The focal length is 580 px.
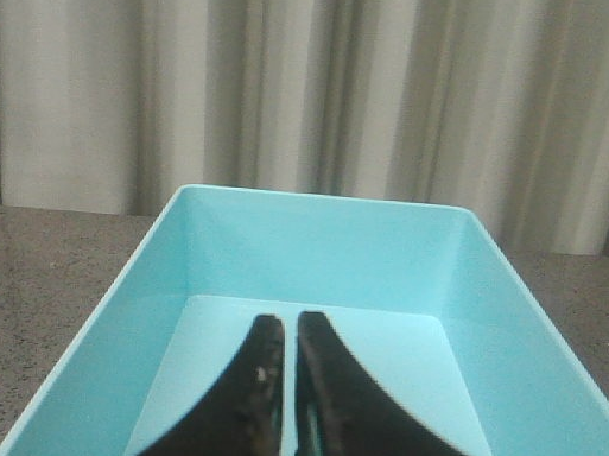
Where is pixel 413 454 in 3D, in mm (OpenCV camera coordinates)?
(12, 25, 65)

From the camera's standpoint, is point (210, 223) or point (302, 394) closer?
point (302, 394)

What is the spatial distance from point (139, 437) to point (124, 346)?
0.202 feet

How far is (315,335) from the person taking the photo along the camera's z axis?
0.328 ft

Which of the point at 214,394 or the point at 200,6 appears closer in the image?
the point at 214,394

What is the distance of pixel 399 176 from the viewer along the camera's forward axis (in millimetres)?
682

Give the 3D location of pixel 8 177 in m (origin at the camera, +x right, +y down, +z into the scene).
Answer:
(-0.342, -0.058, 0.673)

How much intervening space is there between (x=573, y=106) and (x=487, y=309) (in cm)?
37.1

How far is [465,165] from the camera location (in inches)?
26.93

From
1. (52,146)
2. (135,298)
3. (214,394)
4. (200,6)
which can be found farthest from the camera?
(52,146)

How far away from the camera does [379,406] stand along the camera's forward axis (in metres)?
0.077

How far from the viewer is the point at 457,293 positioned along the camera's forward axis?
0.472 m

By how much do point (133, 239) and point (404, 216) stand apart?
299 millimetres

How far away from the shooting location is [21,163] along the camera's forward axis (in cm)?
66.6

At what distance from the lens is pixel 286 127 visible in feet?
2.167

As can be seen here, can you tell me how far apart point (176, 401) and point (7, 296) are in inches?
8.43

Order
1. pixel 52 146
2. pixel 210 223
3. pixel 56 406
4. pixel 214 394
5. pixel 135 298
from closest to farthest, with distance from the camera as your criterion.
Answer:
pixel 214 394, pixel 56 406, pixel 135 298, pixel 210 223, pixel 52 146

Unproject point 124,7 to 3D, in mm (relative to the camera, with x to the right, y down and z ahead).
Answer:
(-192, -234, 616)

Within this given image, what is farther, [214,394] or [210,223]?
[210,223]

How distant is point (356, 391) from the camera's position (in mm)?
81

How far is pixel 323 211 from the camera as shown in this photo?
1.586 ft

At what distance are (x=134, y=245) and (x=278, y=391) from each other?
1.816 ft

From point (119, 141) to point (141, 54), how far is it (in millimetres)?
102
